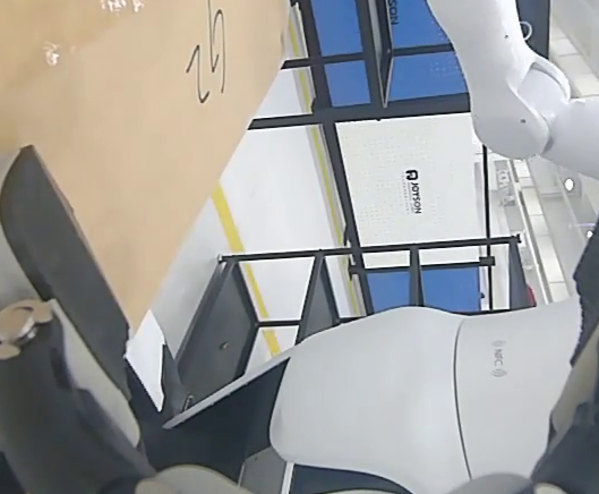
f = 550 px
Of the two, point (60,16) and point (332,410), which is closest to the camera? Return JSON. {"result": "point (60,16)"}
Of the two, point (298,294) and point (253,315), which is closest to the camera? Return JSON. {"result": "point (253,315)"}
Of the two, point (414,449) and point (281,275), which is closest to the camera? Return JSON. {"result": "point (414,449)"}
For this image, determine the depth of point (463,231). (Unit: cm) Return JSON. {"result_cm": 380}
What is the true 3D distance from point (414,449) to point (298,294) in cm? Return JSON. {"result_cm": 226}
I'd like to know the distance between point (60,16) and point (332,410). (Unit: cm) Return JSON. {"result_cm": 49}
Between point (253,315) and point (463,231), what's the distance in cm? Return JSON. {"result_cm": 211}
